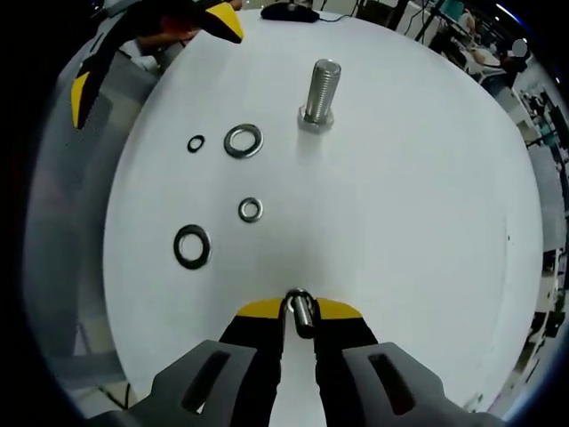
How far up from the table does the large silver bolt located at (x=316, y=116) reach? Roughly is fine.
7 centimetres
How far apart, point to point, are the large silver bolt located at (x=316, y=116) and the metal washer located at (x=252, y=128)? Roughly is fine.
6 centimetres
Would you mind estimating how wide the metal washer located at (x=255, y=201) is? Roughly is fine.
2 centimetres
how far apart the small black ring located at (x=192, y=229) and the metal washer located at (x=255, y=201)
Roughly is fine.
6 centimetres
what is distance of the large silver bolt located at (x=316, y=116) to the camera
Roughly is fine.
14 centimetres
